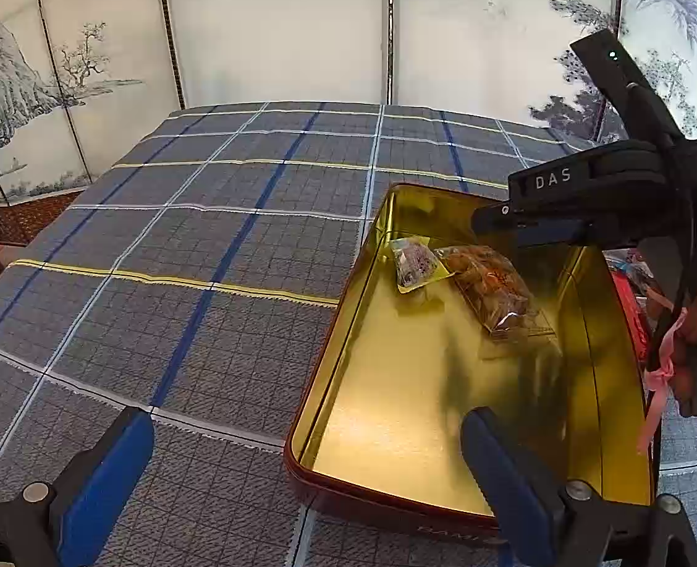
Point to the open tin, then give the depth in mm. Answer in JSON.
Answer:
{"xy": [372, 475], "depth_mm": 177}

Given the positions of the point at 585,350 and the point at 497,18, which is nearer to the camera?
the point at 585,350

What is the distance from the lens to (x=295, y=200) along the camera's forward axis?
37.0 centimetres

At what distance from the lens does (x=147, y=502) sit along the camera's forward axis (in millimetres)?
154

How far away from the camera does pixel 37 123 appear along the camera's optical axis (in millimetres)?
876

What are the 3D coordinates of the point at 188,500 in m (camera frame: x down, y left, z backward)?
(0.111, 0.080, -0.159)

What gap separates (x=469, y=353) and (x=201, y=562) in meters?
0.20

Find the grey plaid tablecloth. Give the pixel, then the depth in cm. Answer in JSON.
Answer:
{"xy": [186, 265], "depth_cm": 29.4}

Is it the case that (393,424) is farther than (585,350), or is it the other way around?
(585,350)

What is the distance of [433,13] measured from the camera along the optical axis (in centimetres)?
61.6

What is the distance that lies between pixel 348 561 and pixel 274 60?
0.86 metres

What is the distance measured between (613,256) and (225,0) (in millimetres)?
839

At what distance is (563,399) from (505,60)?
728 mm

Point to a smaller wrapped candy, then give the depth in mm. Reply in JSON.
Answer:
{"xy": [412, 265], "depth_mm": 268}

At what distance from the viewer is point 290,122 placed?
1.816 ft

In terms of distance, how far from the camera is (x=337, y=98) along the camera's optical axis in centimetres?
77.5

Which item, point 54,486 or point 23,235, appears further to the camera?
point 23,235

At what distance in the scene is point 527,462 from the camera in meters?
0.08

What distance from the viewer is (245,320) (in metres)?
0.25

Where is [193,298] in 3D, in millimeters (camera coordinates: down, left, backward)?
(10, 115, -265)
